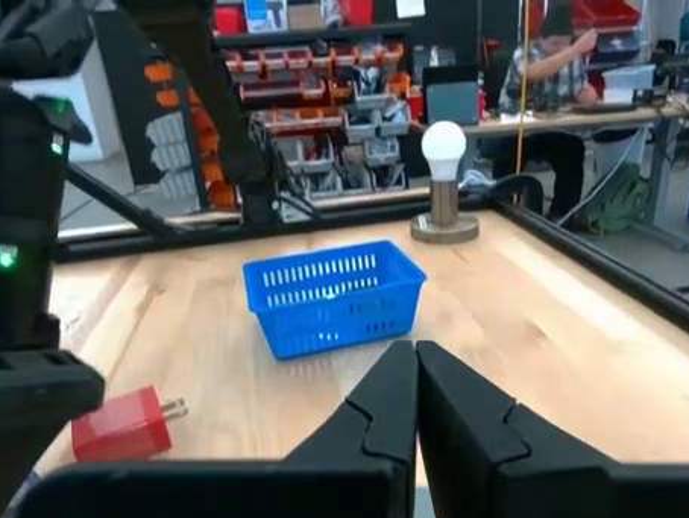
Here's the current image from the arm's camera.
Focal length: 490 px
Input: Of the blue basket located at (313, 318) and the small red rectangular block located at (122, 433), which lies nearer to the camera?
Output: The small red rectangular block.
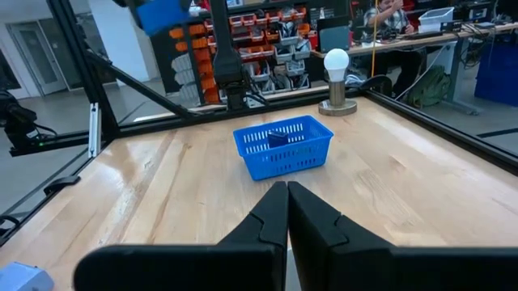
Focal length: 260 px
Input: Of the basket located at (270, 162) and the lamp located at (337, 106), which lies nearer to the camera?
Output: The basket.
